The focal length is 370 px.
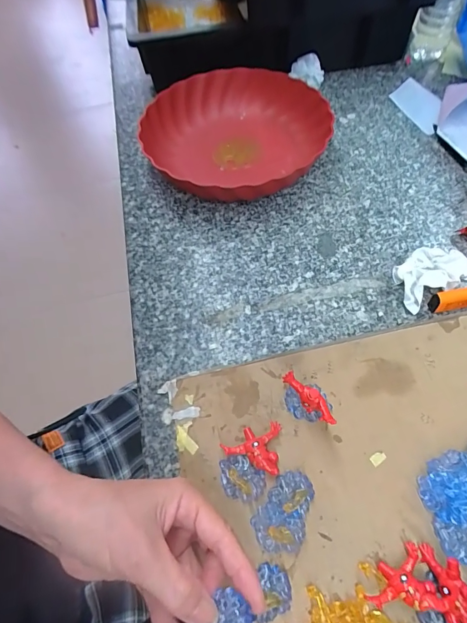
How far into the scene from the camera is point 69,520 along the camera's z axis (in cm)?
21.9

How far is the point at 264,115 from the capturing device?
0.55 metres

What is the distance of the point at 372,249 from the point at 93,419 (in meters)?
0.42

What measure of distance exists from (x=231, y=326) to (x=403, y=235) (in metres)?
0.23

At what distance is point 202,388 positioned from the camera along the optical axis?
1.095ft

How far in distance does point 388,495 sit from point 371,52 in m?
0.64

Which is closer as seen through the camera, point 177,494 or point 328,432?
point 177,494

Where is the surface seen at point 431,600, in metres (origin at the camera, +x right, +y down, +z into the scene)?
(0.125, 0.182, 0.230)

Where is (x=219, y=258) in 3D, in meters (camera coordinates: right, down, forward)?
(-0.015, -0.060, 0.417)

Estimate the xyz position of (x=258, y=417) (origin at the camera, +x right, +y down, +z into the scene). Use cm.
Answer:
(2.2, 9.1, 31.7)

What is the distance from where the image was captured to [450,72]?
0.57 metres

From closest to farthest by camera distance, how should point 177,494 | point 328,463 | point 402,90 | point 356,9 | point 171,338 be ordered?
point 177,494 < point 328,463 < point 171,338 < point 356,9 < point 402,90

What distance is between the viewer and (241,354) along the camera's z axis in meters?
0.36

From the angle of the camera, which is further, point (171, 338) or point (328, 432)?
point (171, 338)

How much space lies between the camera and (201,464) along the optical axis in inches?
11.98

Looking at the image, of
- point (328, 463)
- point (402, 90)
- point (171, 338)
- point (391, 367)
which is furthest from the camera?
point (402, 90)

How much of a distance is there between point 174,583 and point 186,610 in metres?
0.02

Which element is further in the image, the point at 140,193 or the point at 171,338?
the point at 140,193

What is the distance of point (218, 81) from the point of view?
0.53m

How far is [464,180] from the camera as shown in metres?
0.45

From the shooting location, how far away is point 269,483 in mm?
291

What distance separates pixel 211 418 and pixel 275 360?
0.08 m

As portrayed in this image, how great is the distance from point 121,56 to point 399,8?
47.9cm
